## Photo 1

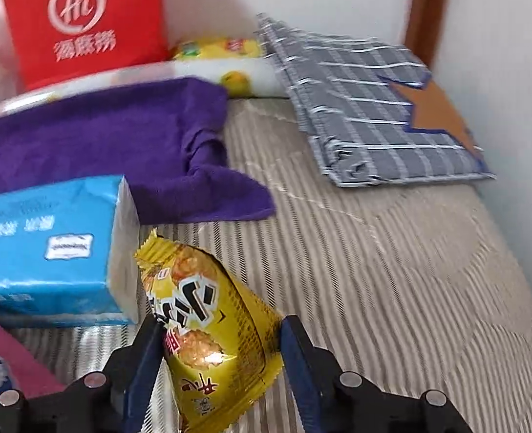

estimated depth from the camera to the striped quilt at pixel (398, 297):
20.2 centimeters.
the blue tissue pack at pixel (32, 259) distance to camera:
12.1 centimeters.
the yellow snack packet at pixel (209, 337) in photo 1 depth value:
9.2 centimeters.
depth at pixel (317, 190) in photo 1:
27.1 centimeters.
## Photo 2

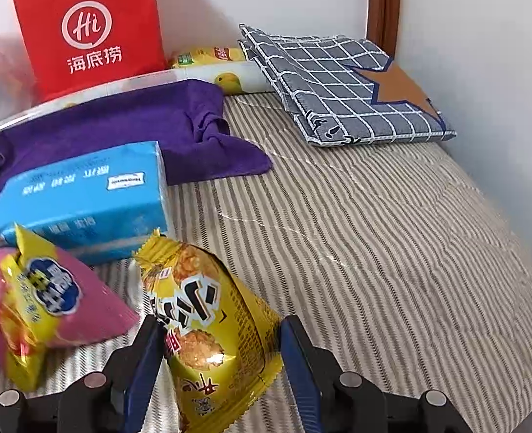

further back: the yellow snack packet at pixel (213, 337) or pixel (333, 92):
Pixel (333, 92).
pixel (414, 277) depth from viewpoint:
21.8 centimeters.
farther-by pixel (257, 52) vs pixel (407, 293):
21.2 centimeters.
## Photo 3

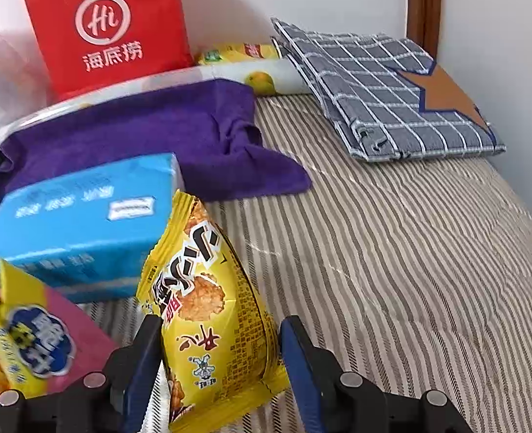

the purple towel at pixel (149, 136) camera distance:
32.9 centimeters.
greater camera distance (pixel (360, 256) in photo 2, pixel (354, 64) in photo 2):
Pixel (354, 64) in photo 2.
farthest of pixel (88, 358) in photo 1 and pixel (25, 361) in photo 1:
Pixel (88, 358) in photo 1.
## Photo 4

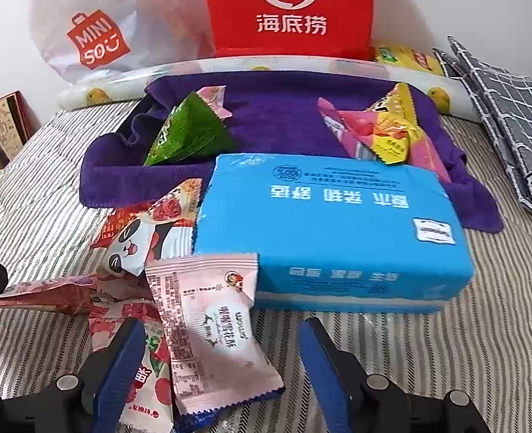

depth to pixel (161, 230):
14.6 centimeters.
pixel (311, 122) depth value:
32.1 centimeters.
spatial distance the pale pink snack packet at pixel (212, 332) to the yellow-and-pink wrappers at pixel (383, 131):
18.5 centimeters.
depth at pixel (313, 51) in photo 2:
47.6 centimeters.
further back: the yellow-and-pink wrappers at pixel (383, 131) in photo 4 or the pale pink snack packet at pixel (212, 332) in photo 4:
The yellow-and-pink wrappers.
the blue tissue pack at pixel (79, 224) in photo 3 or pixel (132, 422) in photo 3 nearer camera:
Pixel (132, 422) in photo 3.
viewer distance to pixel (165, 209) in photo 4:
15.4 centimeters.
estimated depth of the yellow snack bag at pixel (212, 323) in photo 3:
9.2 centimeters.
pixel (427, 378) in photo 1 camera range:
15.9 centimeters.
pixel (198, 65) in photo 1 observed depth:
34.9 centimeters.
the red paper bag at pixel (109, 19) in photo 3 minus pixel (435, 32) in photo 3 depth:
-14.4 centimeters.
